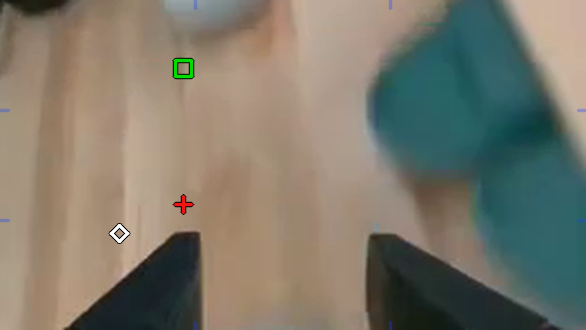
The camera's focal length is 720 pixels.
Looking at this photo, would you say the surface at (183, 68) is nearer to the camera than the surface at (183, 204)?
no

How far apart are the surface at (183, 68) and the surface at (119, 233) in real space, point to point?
The straight-line distance between the surface at (183, 68) and the surface at (119, 233) is 13.2 centimeters.

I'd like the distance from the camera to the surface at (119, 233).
From the viewpoint of this photo, the surface at (119, 233) is 45.3 centimeters away.

